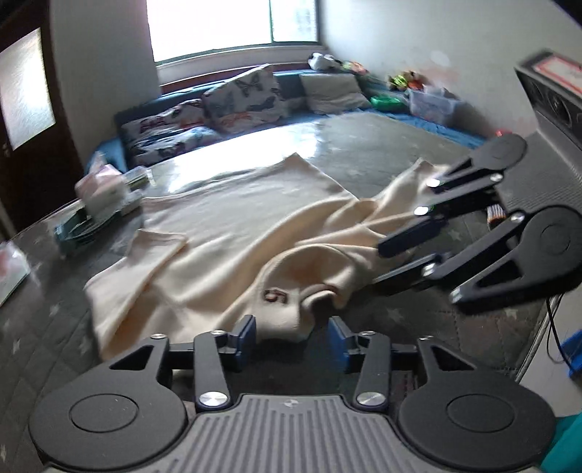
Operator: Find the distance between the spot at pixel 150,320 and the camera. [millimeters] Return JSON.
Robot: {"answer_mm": 221}
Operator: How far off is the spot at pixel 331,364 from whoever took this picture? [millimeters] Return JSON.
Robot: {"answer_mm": 192}
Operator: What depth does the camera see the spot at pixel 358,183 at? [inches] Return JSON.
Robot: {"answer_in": 16.0}
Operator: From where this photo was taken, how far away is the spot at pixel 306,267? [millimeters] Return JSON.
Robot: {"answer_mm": 228}
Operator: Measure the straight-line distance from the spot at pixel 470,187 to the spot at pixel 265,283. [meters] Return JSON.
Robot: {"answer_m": 0.164}
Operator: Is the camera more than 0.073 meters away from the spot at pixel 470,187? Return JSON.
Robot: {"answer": true}
